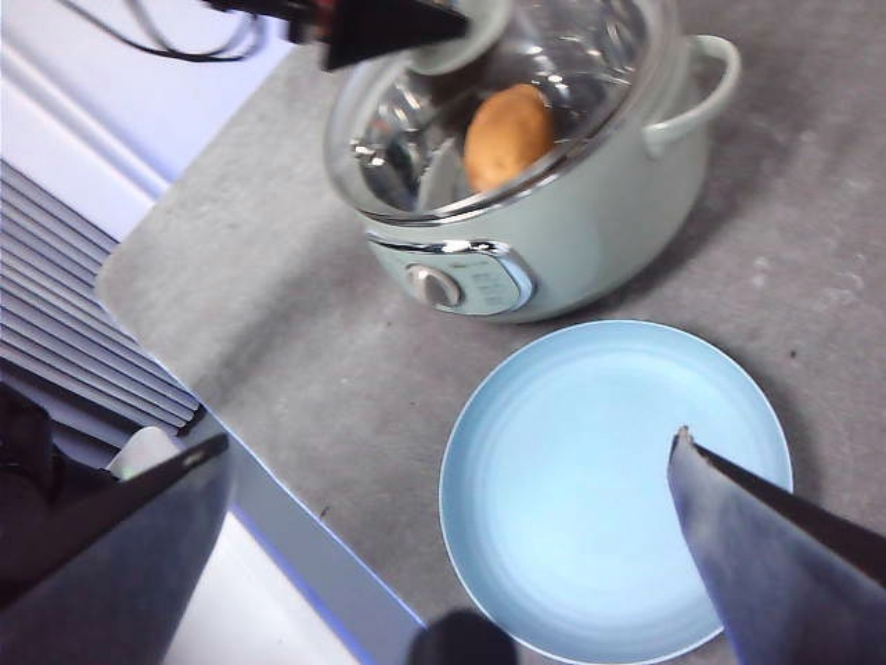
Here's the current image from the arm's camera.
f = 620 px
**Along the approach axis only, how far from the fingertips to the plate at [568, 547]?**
178 mm

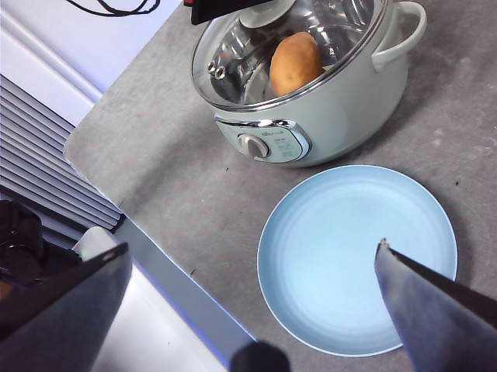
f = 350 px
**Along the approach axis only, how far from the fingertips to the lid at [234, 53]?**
386 mm

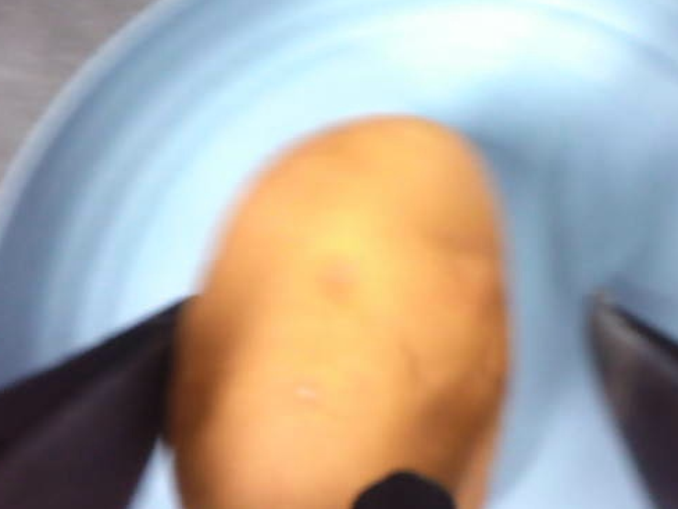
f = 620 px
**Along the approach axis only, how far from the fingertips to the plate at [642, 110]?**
29 mm

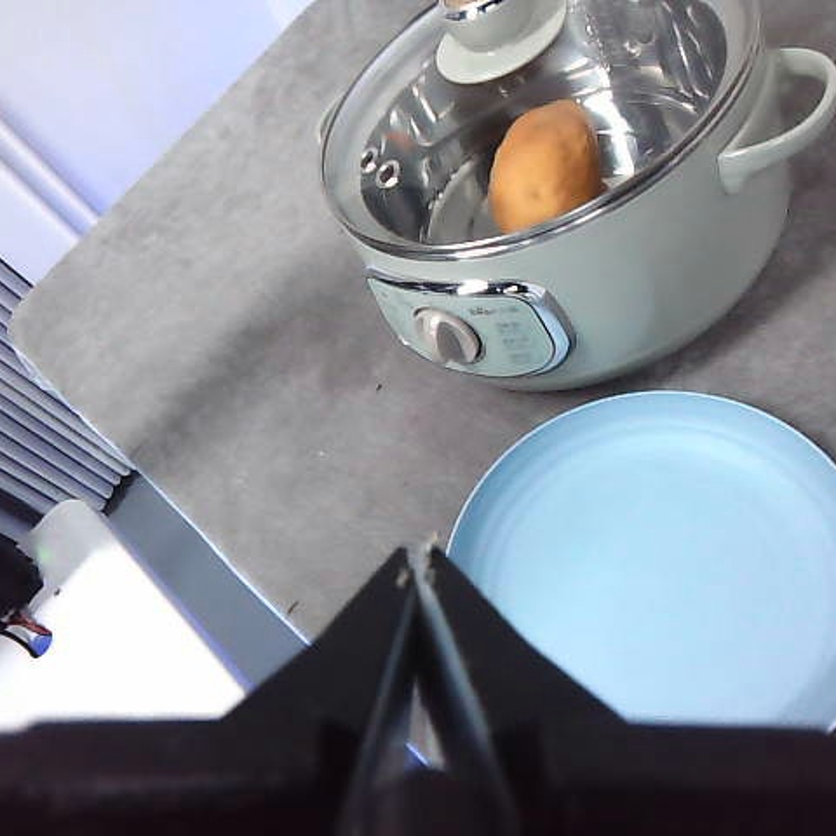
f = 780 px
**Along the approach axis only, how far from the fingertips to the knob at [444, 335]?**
284 mm

